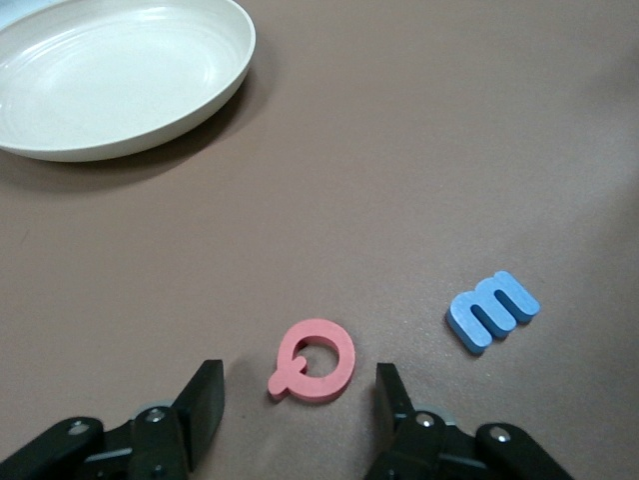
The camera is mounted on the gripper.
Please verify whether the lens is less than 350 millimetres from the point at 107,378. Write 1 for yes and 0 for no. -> 1
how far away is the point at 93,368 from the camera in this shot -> About 165 millimetres from the camera.
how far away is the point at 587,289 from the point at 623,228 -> My estimate is 46 millimetres.
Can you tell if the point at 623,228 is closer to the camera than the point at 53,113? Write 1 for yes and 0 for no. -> 1
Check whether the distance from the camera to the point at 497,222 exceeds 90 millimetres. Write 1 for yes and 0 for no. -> 1
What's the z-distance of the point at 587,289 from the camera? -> Maybe 177 millimetres.
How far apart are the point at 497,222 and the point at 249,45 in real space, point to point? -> My estimate is 196 millimetres.
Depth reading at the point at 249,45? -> I'd say 260 millimetres.
